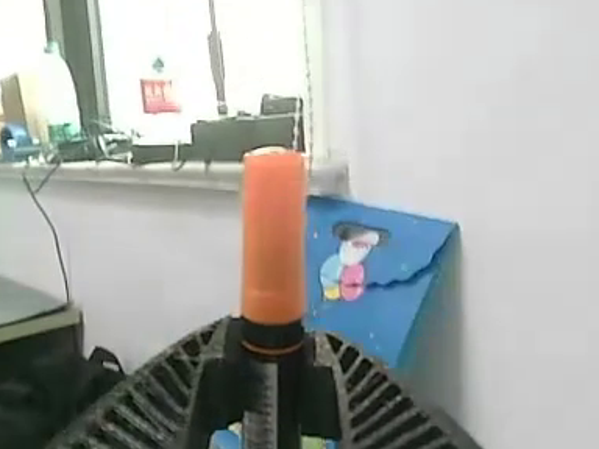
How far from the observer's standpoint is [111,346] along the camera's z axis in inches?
46.42

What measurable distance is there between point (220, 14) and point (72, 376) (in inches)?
22.55

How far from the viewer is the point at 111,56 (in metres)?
1.31

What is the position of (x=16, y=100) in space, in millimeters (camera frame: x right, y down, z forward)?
(-587, -258, 1488)

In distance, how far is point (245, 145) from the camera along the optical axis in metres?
0.82

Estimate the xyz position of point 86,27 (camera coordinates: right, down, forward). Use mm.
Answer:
(-398, -370, 1332)

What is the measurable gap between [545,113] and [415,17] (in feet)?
0.51

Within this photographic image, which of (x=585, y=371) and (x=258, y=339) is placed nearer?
(x=258, y=339)

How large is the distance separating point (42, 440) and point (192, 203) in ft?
1.30

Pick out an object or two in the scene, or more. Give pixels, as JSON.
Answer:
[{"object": "marker", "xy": [275, 237]}]

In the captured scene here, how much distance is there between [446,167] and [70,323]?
2.840 ft

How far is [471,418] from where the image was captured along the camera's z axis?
0.62 metres

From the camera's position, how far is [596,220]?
50.4 cm

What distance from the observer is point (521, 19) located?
530 mm

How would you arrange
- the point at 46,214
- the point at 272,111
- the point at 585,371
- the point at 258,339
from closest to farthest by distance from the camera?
1. the point at 258,339
2. the point at 585,371
3. the point at 272,111
4. the point at 46,214

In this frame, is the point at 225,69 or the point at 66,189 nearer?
the point at 225,69

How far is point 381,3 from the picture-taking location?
0.64 m

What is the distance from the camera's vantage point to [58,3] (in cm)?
139.2
